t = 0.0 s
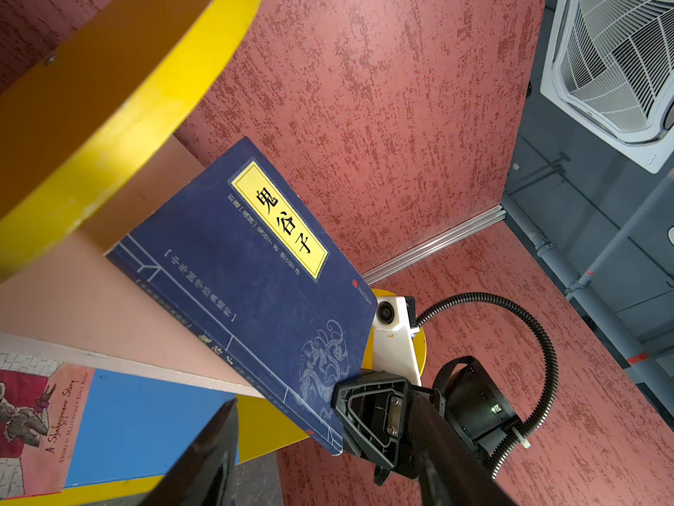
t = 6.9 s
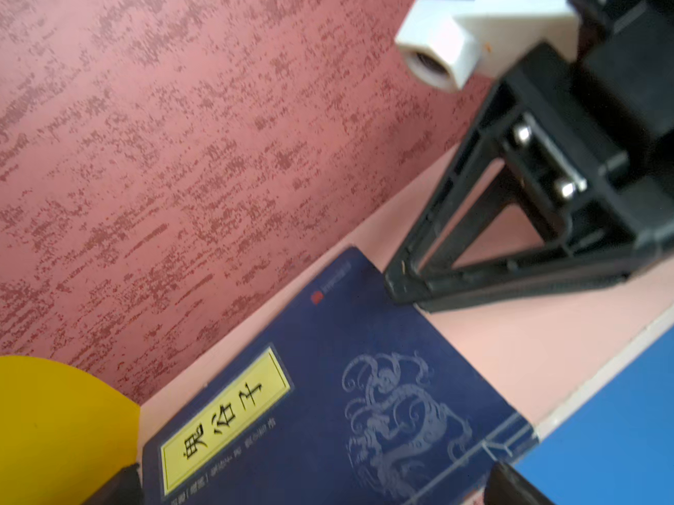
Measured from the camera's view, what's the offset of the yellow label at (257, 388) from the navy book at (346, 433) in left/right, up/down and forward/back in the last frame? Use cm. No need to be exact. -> 5 cm left / 1 cm up / 4 cm forward.
